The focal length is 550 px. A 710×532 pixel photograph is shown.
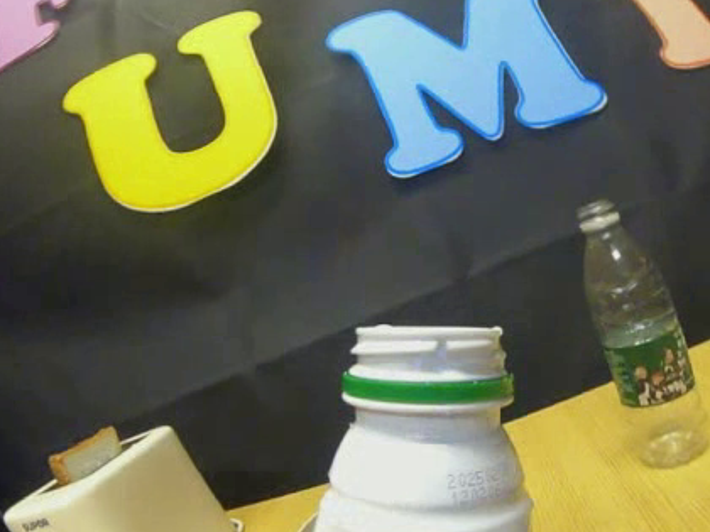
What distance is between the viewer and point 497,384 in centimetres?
11.2

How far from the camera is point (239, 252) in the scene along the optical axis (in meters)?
0.732

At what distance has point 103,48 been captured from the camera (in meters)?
0.770

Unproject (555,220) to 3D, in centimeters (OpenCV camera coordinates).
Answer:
(26.3, -7.5, 70.3)

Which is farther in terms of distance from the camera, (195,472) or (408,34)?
(408,34)

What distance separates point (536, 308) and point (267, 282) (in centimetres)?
35.6

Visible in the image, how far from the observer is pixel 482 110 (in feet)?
2.361

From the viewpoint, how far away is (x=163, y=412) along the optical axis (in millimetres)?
726

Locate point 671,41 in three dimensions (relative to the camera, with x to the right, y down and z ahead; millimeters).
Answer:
(467, -428, 700)

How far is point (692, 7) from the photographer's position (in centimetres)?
69.8

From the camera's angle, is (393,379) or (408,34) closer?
(393,379)

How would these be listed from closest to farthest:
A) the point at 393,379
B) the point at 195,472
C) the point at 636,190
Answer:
the point at 393,379 < the point at 195,472 < the point at 636,190

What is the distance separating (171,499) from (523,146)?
2.102 ft

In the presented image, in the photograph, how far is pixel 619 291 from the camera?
0.345 meters

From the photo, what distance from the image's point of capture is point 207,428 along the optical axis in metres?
0.721

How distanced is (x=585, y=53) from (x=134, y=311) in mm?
768

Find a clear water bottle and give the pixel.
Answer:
[639, 331]

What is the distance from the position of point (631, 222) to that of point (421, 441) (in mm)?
701
